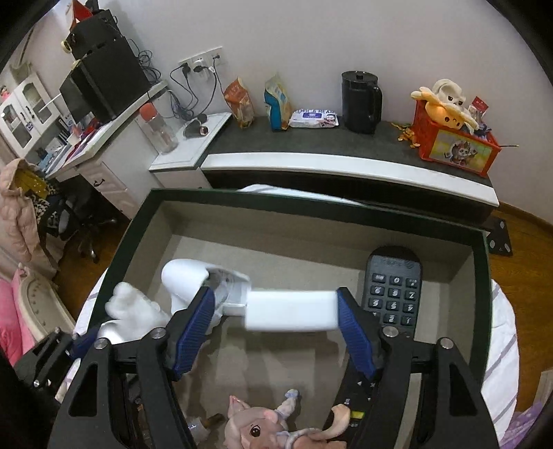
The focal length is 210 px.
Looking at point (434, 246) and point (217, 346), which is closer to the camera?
point (434, 246)

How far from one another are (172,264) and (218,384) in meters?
0.100

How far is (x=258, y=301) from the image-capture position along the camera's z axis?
4.37 inches

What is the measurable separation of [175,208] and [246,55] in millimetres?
831

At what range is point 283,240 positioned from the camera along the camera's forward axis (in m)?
0.173

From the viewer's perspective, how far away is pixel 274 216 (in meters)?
0.156

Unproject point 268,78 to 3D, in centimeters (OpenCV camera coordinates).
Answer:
(-1.9, -66.3, 71.0)

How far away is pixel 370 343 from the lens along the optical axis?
6.7 centimetres

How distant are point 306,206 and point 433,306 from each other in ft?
0.421

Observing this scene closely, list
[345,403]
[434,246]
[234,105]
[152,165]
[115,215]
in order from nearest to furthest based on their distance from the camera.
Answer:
[345,403], [434,246], [234,105], [152,165], [115,215]

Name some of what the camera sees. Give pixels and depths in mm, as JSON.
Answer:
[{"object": "charger", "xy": [294, 310], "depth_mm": 107}, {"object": "remote", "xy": [394, 286], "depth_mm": 125}]

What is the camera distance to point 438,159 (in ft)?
1.801

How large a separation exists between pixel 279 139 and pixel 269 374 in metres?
0.787

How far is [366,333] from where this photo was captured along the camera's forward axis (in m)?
0.073

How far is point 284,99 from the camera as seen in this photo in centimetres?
73.8

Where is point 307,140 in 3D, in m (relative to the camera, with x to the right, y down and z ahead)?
(0.130, -0.357, 0.725)

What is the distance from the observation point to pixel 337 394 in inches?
4.18

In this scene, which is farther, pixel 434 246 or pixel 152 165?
pixel 152 165
